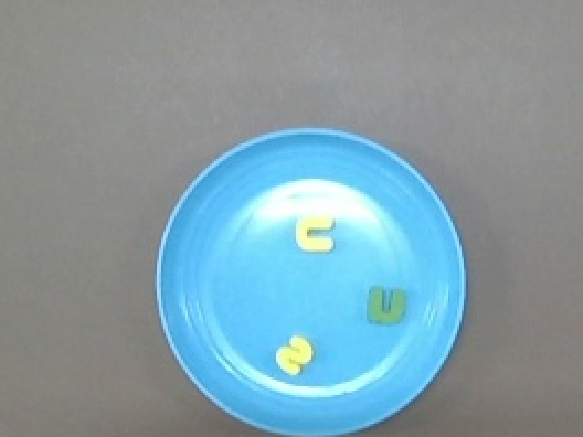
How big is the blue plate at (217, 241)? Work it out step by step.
Real size: about 19.8 cm
Edge pixels: (155, 282), (467, 282)
Size in pixels = 467 - 155 = 312 px
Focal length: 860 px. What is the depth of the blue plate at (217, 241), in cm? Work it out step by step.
Depth = focal length * real size / size in pixels = 860 * 19.8 / 312 = 54.6 cm
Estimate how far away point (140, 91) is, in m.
0.56
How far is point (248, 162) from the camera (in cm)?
55.1
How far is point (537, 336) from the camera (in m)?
0.57
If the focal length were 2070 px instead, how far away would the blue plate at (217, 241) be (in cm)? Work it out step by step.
Depth = focal length * real size / size in pixels = 2070 * 19.8 / 312 = 131.4 cm
